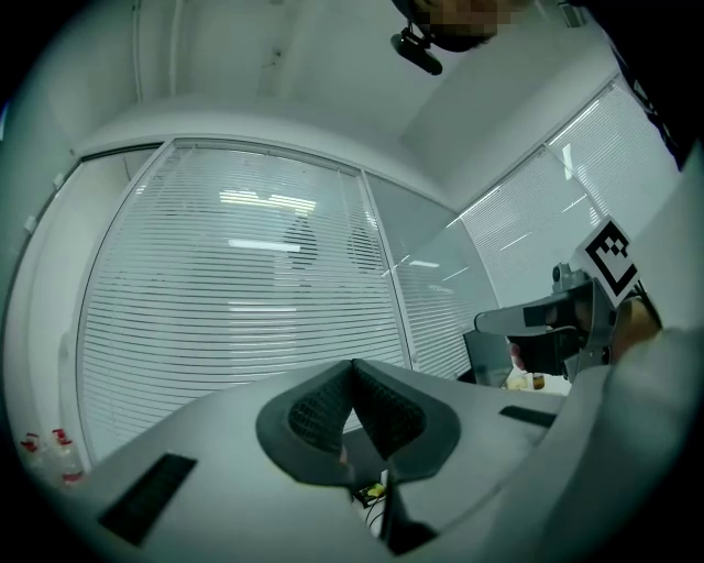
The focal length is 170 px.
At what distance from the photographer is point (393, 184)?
1.219 m

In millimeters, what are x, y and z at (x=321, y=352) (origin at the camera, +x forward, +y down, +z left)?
(535, 247, 103)

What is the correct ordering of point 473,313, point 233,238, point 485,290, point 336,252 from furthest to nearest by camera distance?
point 485,290, point 473,313, point 336,252, point 233,238

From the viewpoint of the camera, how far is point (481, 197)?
52.48 inches

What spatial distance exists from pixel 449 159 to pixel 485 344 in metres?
1.985

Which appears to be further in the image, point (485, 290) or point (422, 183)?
point (422, 183)

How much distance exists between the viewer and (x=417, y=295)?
815mm

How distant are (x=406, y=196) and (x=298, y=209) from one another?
0.916 m

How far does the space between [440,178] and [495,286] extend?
1.350m

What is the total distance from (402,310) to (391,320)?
69mm

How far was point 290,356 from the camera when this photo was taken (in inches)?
19.24

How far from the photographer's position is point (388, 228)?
936 mm

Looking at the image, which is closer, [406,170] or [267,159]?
[267,159]

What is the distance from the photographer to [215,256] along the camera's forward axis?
19.54 inches

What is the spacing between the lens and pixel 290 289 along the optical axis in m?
0.577

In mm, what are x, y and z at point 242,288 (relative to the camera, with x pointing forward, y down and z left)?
(505, 30, 371)

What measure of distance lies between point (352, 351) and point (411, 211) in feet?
3.481

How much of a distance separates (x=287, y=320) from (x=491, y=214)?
1.895 m

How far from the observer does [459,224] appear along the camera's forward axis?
1.534 m

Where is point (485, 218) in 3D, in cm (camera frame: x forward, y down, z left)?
(132.7, -61.1, -131.8)

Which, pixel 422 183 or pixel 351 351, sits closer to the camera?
pixel 351 351

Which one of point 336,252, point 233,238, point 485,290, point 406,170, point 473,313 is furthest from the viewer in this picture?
point 406,170

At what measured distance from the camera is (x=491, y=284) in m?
1.336
